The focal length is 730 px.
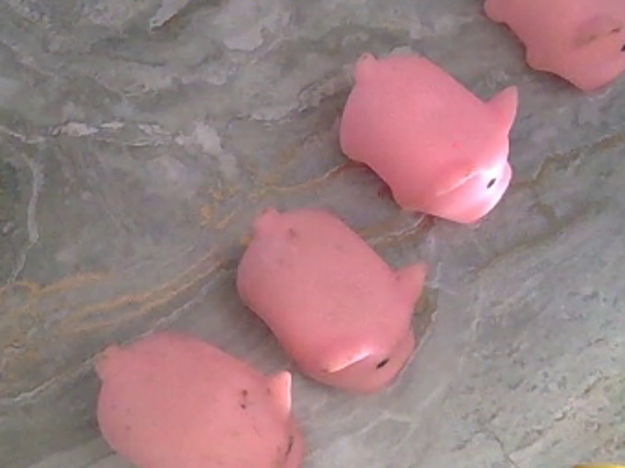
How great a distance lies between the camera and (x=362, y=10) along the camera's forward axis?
205mm

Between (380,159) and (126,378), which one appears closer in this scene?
(126,378)

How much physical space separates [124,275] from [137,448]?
0.044 m

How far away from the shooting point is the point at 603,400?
0.201m

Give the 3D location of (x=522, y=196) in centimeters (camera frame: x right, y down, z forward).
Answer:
(5.8, -1.0, 20.7)

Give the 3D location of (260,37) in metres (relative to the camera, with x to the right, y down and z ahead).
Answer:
(-0.014, -0.052, 0.193)

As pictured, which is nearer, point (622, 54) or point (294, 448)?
point (294, 448)

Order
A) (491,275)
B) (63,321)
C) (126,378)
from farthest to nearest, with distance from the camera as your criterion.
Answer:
(491,275), (63,321), (126,378)

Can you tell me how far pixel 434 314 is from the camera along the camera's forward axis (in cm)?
19.1

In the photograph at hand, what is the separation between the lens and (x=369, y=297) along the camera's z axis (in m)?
0.159

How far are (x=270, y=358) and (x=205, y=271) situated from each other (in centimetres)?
2.6

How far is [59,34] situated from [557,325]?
15.1 centimetres

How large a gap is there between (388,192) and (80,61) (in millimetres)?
86

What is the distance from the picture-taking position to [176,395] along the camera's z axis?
5.61 inches

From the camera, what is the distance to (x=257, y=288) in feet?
0.522

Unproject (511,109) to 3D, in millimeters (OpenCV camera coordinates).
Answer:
(47, -30, 178)

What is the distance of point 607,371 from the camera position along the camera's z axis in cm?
20.3

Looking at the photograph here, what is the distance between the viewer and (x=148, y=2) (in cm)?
18.6

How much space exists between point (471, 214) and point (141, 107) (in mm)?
87

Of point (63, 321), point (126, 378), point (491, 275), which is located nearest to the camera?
point (126, 378)

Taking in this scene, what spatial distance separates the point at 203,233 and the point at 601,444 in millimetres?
118

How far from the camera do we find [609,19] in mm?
195

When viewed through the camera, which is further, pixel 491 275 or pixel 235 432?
pixel 491 275
